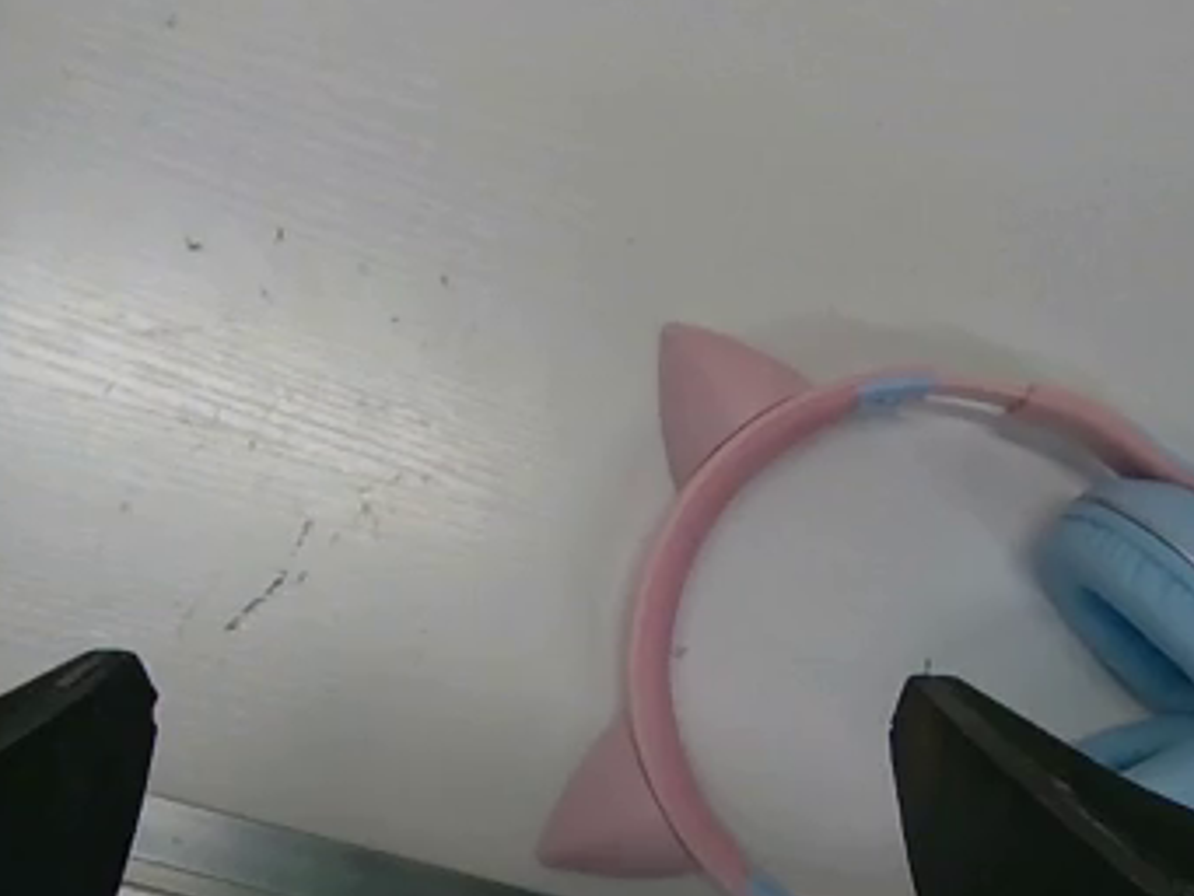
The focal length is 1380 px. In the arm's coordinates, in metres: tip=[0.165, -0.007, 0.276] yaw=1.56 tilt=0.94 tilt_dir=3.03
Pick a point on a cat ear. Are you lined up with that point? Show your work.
Cat ear: at (716, 383)
Spot straight below the gripper: (432, 634)
Error right in the picture ≈ 0.087 m
Error up in the picture ≈ 0.078 m
Picture right, in the arm's axes = (cos(yaw), sin(yaw)) = (cos(1.56), sin(1.56)) = (0.011, 1.000)
Picture up, in the arm's axes = (-sin(yaw), cos(yaw)) = (-1.000, 0.011)
Move = error right × picture right + error up × picture up = 0.087 × (0.011, 1.000) + 0.078 × (-1.000, 0.011) = (-0.077, 0.088) m
Target = tip + move = (0.165, -0.007) + (-0.077, 0.088) = (0.088, 0.081) m
Length of the move = √((-0.077)² + 0.088²) = 0.117 m
Lined up (within 0.02 m)? 0.117 ≥ 0.02, so no
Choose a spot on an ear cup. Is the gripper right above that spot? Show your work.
Ear cup: at (1174, 593)
Spot straight below the gripper: (432, 634)
Error right in the picture ≈ 0.199 m
Error up in the picture ≈ 0.013 m
Picture right, in the arm's axes = (cos(yaw), sin(yaw)) = (cos(1.56), sin(1.56)) = (0.011, 1.000)
Picture up, in the arm's axes = (-sin(yaw), cos(yaw)) = (-1.000, 0.011)
Move = error right × picture right + error up × picture up = 0.199 × (0.011, 1.000) + 0.013 × (-1.000, 0.011) = (-0.011, 0.199) m
Target = tip + move = (0.165, -0.007) + (-0.011, 0.199) = (0.154, 0.192) m
Length of the move = √((-0.011)² + 0.199²) = 0.199 m
Lined up (within 0.02 m)? 0.199 ≥ 0.02, so no
